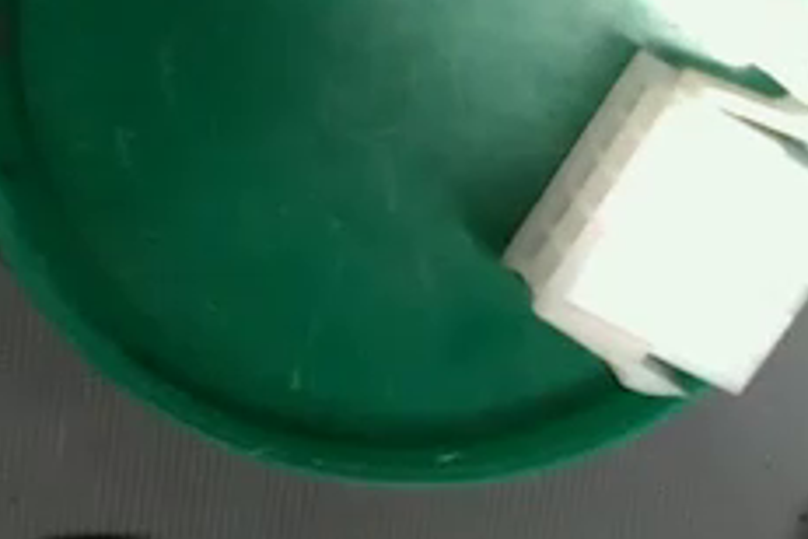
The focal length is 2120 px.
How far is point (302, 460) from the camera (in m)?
0.208
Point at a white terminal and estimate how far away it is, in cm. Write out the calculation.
Pixel: (690, 229)
Edges: (597, 356), (779, 95)
Size in pixels = √((779 - 597)² + (356 - 95)²) = 318 px
Actual size ≈ 3.0 cm
Distance = focal length · actual size / size in pixels = 2120 · 3.0 / 318 = 20.0 cm
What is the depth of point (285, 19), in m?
0.198
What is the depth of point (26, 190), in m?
0.200
